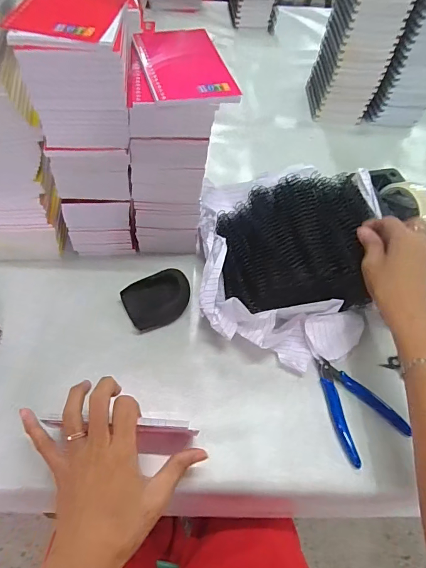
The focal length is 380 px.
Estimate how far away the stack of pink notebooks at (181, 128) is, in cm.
45.8
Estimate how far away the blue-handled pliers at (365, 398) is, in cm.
43.8
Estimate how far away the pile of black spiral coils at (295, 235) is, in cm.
46.9
